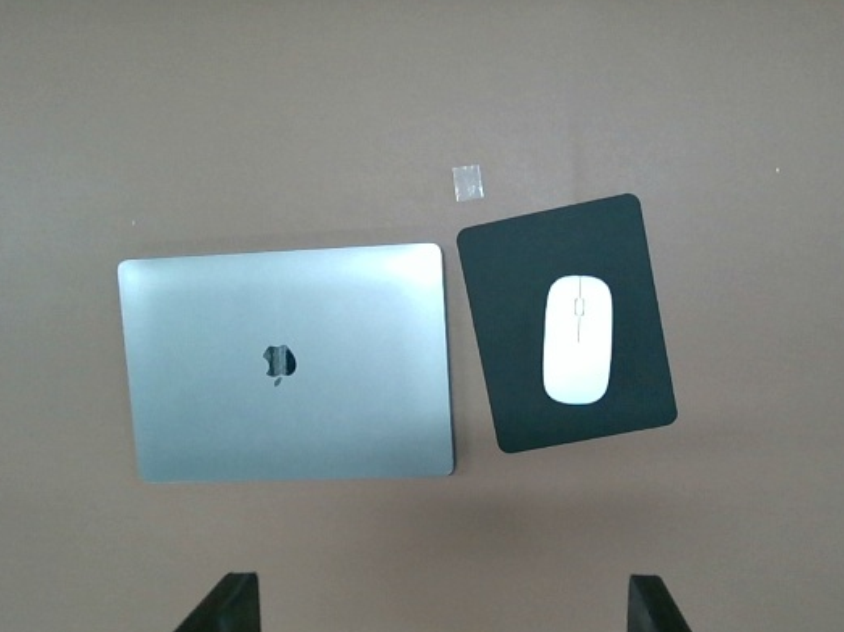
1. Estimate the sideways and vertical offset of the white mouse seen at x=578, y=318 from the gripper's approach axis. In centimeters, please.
right by 9.3, then up by 5.9
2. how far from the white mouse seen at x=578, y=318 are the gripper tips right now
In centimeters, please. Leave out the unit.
41.0
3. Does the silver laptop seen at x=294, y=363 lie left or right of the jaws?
left
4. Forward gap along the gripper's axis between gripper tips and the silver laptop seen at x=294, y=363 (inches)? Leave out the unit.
16.1
